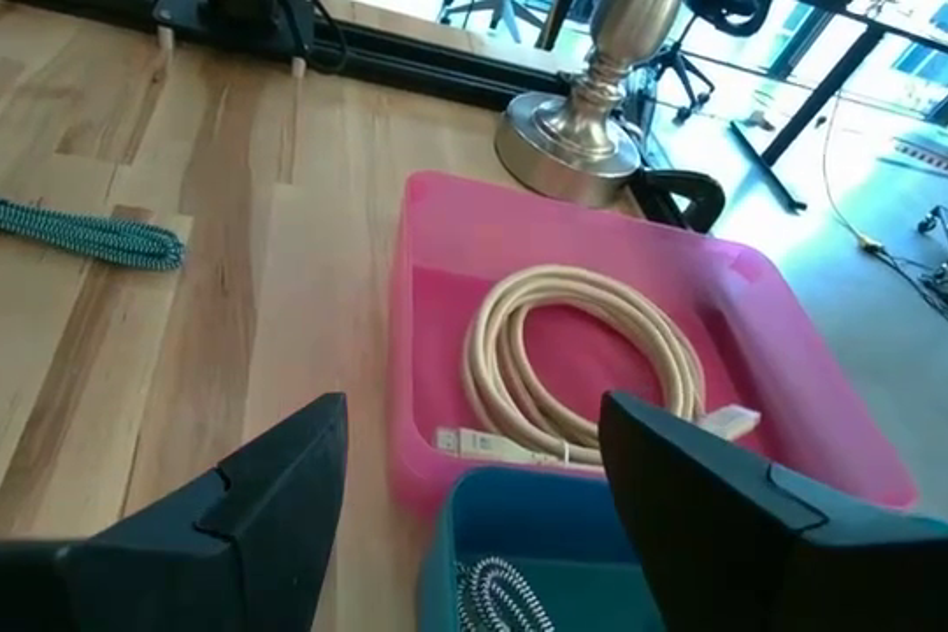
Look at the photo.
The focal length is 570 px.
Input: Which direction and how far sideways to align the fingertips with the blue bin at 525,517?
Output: right: 3.0 centimeters
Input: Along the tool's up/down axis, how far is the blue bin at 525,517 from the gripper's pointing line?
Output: down: 10.8 centimeters
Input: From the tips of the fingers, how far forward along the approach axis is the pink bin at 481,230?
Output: 27.0 centimeters
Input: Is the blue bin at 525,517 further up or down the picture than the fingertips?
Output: down
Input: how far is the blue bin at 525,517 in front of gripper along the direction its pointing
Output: 10.0 centimeters
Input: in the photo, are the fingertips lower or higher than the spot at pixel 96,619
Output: higher
